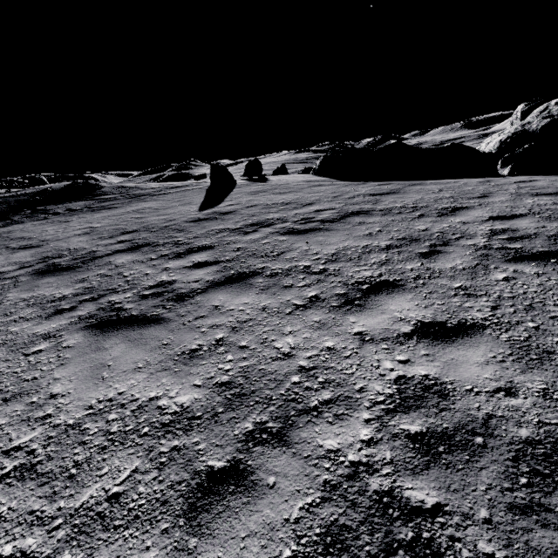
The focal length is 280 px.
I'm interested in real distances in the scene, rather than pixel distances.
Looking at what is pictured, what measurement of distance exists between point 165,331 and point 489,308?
3.64m

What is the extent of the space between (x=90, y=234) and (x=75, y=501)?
970 cm

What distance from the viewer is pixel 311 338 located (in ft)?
9.46

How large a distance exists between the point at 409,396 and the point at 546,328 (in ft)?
5.16

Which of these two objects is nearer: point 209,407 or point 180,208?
point 209,407

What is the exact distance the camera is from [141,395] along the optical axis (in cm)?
252

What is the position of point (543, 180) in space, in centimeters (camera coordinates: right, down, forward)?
(742, -278, 782)

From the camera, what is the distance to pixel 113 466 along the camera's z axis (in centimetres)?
194

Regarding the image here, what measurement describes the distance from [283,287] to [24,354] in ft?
11.0

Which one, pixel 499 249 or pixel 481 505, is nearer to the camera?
pixel 481 505

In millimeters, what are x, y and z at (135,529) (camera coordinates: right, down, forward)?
(-814, 1423, 1584)

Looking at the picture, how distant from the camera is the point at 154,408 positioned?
236cm

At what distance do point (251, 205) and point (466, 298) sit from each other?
808 centimetres

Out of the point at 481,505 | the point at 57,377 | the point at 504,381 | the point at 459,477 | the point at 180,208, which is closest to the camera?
the point at 481,505

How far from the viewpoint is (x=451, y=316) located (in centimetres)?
287

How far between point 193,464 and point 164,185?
2491cm

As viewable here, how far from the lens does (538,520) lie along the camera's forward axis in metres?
1.36

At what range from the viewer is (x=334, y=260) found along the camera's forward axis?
465 centimetres

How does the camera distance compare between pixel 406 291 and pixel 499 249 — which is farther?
pixel 499 249

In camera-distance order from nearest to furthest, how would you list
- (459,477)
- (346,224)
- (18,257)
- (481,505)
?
(481,505) → (459,477) → (346,224) → (18,257)

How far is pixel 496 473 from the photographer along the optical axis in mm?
1569

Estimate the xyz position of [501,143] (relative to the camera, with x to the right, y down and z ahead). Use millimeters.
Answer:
(13162, -8010, 16484)

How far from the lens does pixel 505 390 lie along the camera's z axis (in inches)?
80.0
